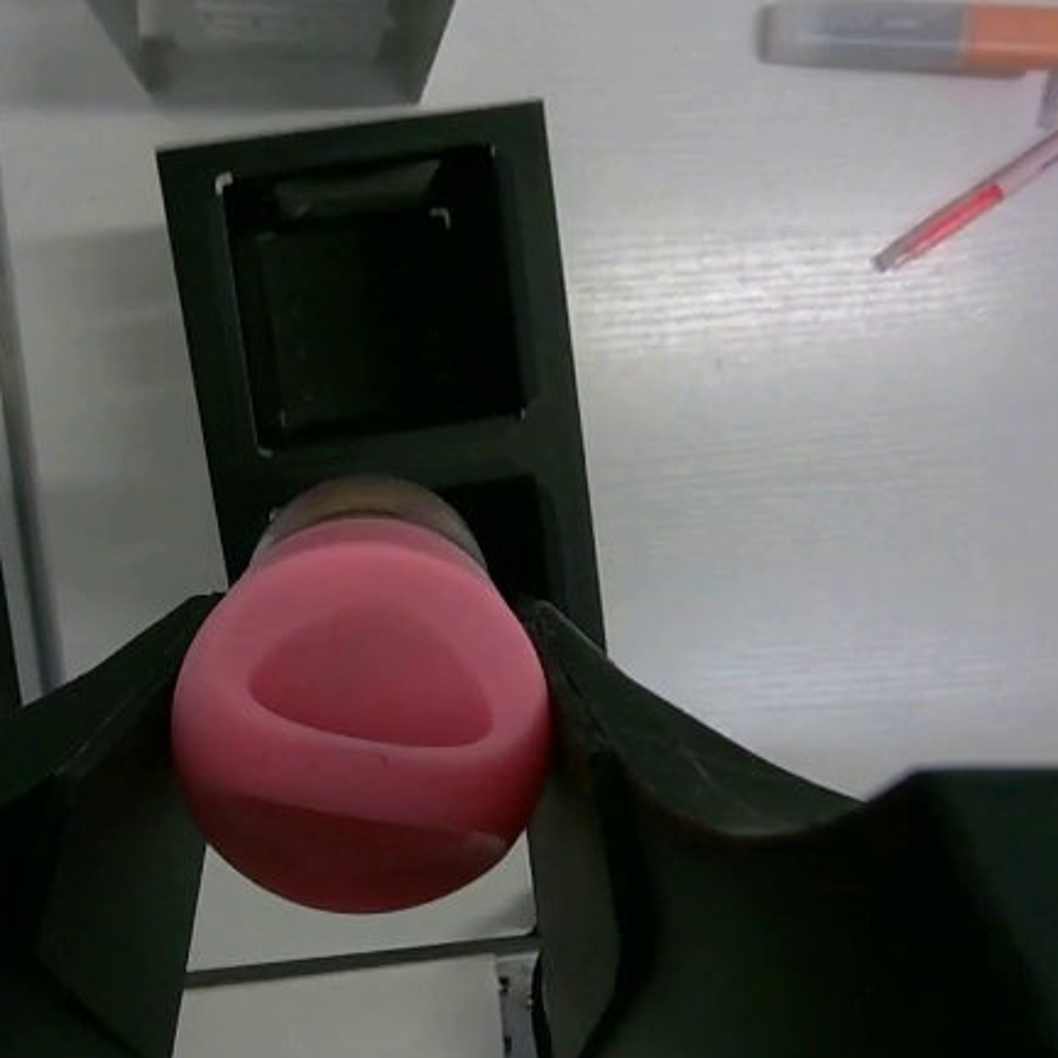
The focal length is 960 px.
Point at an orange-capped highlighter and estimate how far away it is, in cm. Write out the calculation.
Location: (809, 30)
Opposite edges: (913, 69), (916, 3)
Span in the image = √((916 - 913)² + (69 - 3)²) = 66 px
Physical span ≈ 2.5 cm
Distance = focal length · physical span / span in the image = 960 · 2.5 / 66 = 36.4 cm
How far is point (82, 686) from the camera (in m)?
0.10
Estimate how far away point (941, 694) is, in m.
0.43
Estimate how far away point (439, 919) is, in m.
0.43
